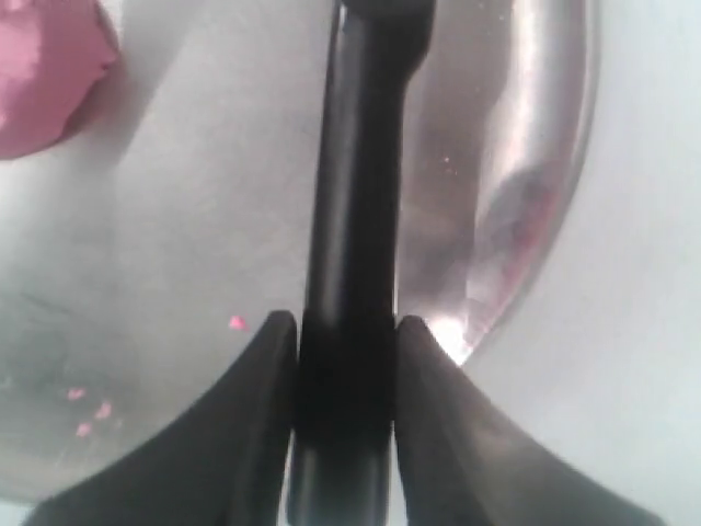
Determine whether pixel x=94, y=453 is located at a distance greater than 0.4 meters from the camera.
No
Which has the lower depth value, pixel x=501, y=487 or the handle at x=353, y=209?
Pixel x=501, y=487
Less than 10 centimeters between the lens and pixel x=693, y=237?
No
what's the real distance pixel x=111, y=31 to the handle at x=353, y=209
Approximately 9.0 centimeters
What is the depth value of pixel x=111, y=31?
Approximately 15.0 centimeters
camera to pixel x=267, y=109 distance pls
Approximately 15.7 centimeters
